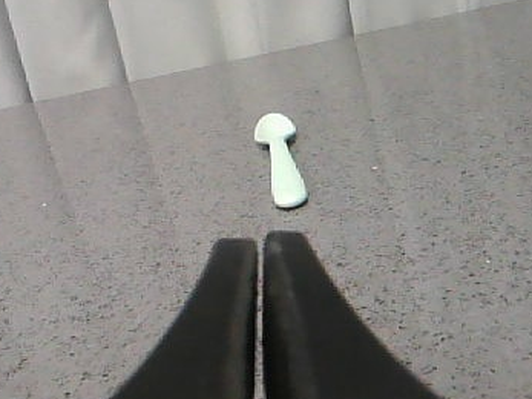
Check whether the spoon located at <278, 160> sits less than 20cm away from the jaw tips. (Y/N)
N.
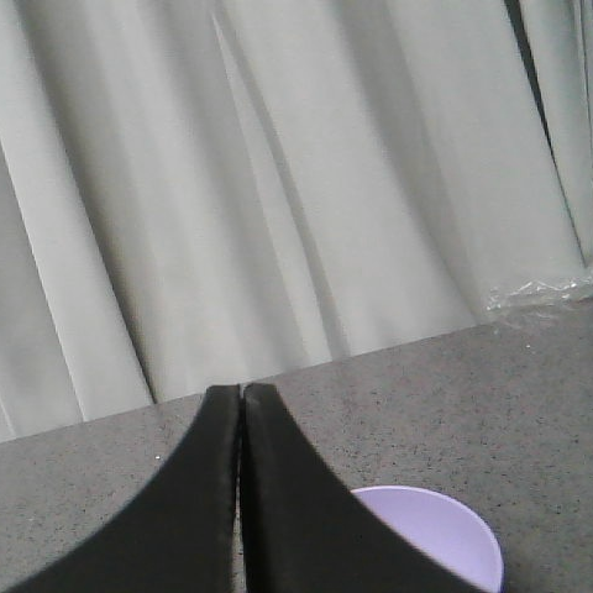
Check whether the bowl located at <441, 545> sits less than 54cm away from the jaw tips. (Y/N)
Y.
